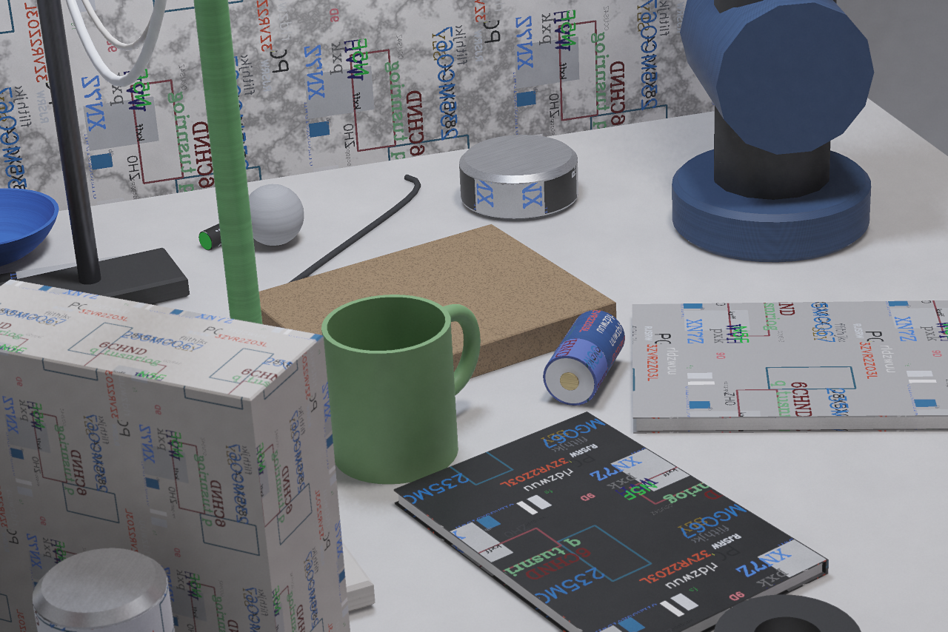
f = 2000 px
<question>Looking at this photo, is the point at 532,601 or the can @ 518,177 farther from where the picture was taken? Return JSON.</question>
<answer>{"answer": "can @ 518,177"}</answer>
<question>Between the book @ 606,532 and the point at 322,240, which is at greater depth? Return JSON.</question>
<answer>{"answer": "point at 322,240"}</answer>
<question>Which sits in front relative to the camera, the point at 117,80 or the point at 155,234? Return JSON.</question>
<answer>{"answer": "point at 117,80"}</answer>
